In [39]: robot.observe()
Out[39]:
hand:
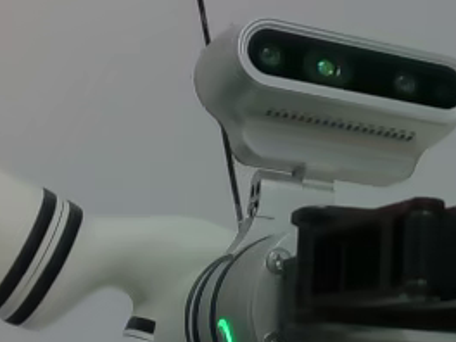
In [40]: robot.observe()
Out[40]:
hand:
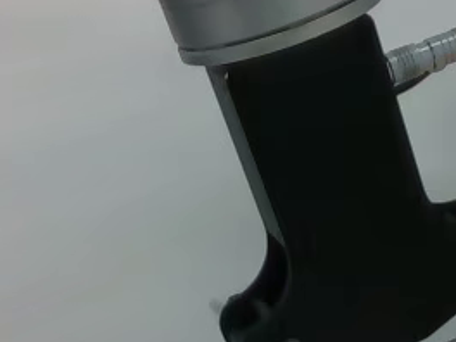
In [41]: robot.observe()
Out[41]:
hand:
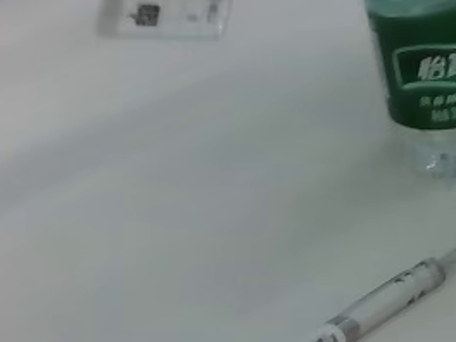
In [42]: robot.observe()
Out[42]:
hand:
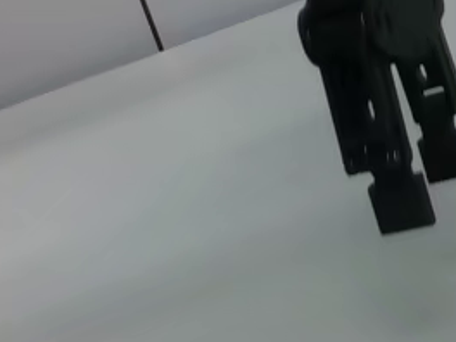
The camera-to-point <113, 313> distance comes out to 0.534 m.
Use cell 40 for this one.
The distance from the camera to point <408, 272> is 0.270 m.
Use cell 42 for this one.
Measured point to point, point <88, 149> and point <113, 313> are 0.230 m apart.
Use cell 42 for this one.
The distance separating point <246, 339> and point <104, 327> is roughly 0.083 m.
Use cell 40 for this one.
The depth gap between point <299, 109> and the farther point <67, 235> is 0.265 m.
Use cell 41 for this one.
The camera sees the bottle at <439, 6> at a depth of 0.419 m.
